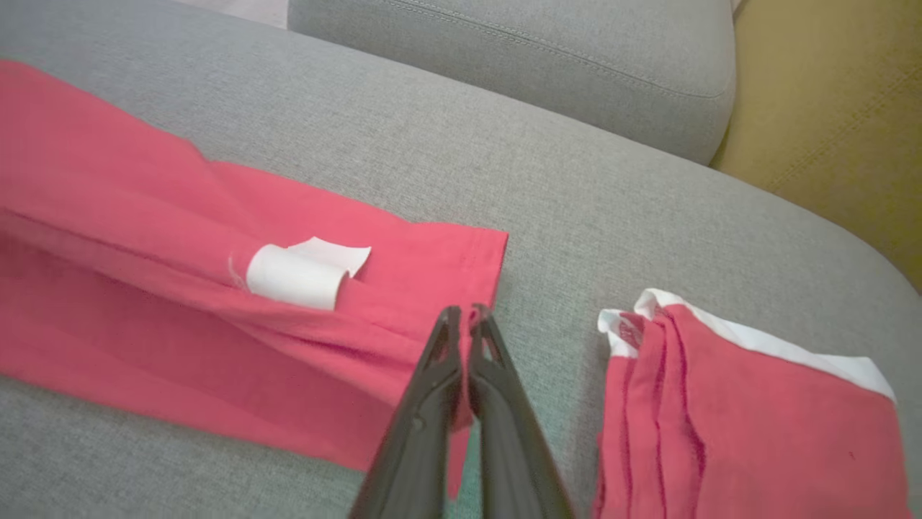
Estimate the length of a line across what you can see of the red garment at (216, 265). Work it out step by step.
True size ~ 11.4 cm
Edges: (163, 418), (250, 169)
Size in the image = sqrt((250 - 163)**2 + (418 - 169)**2) = 264 px
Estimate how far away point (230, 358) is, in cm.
14.0
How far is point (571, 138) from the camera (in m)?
0.26
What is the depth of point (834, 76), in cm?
29.4
